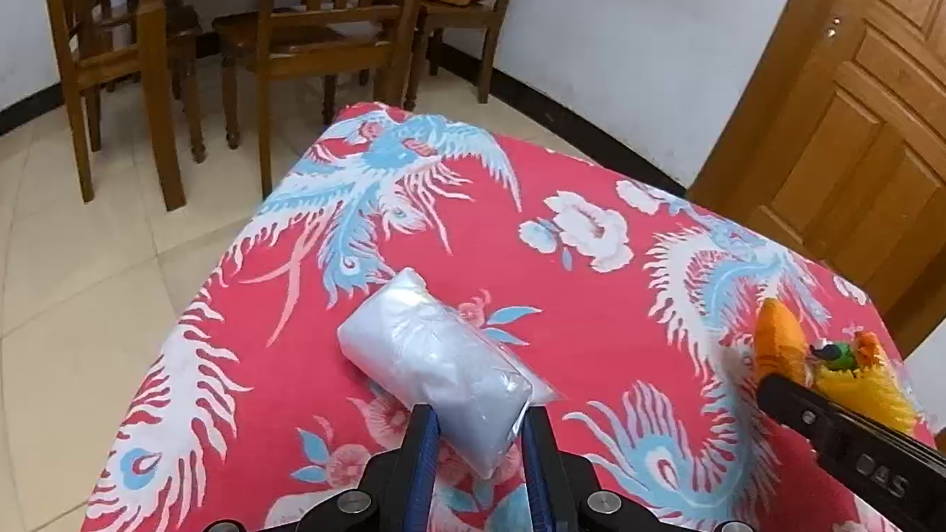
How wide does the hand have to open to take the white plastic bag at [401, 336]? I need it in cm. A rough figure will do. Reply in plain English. The width of the white plastic bag at [401, 336] is 3 cm.
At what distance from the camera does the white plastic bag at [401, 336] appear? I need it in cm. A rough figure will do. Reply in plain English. The camera is separated from the white plastic bag at [401, 336] by 13 cm.
